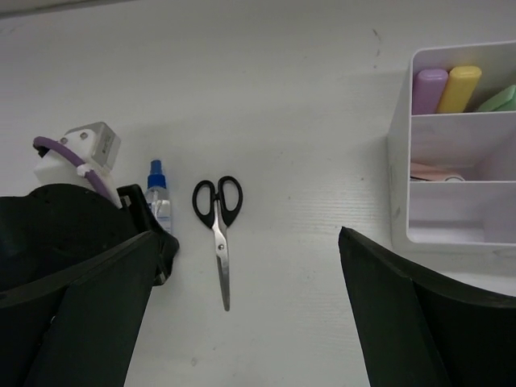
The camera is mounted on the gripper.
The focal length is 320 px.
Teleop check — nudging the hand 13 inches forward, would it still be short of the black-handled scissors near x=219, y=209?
No
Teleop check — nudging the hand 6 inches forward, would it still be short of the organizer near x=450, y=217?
No
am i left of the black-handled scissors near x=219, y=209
No
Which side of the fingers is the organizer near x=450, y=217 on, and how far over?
206 millimetres to the right
